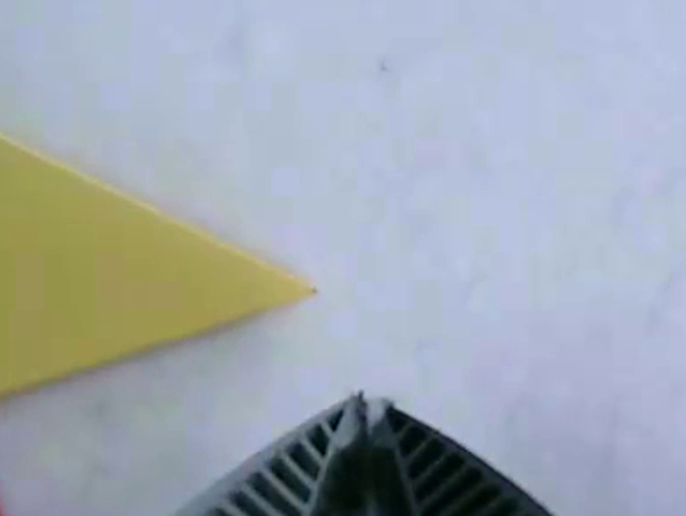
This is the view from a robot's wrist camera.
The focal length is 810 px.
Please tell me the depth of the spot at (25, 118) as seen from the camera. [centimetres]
14.8 cm
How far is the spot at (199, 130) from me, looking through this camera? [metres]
0.148 m
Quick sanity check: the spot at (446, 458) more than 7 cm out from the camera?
yes
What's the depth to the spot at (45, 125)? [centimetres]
14.8 cm
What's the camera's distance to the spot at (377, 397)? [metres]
0.148 m
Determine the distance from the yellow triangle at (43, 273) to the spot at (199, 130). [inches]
1.4 in
